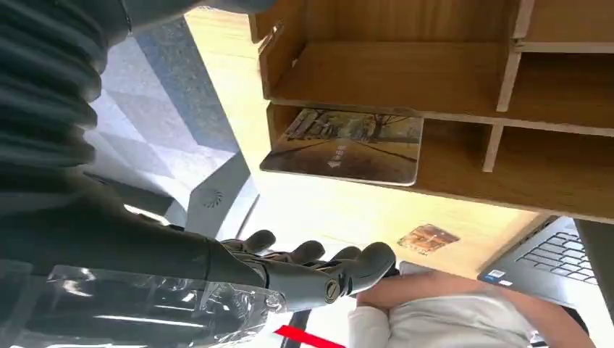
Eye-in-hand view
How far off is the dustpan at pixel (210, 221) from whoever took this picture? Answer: Not in this picture
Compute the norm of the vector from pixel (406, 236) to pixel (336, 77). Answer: 39.5 cm
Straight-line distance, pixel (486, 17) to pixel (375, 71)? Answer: 5.5 cm
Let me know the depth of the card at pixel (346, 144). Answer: 11.9 cm
